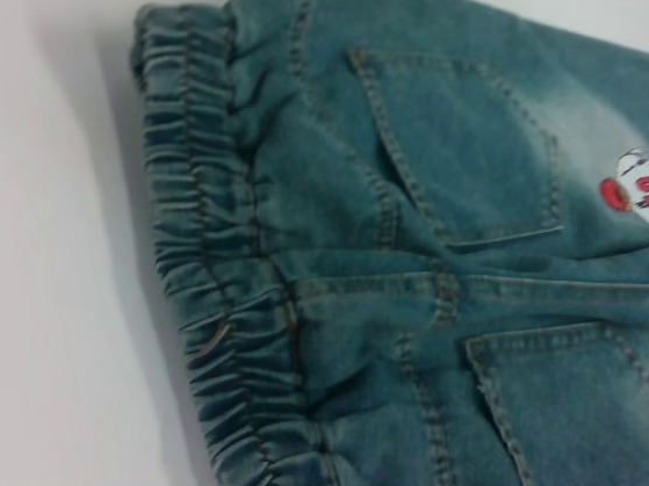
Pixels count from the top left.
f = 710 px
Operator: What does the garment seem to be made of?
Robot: Blue-green denim
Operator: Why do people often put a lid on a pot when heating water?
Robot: A lid keeps heat and steam in, so the water boils faster.
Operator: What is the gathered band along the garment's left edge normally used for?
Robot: It stretches to hold the garment snugly around the wearer's waist.
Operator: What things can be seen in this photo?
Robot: A blue-green garment with a gathered waistband, two stitched pockets and part of a red and white cartoon-like design, lying on a pale surface.
Operator: Would the spot at (119, 441) be more than 14 centimetres from the camera in this shot?
Robot: Yes.
Operator: closer to camera: the waist at pixel (200, 249) or the spot at (127, 455)?
Robot: The spot at (127, 455).
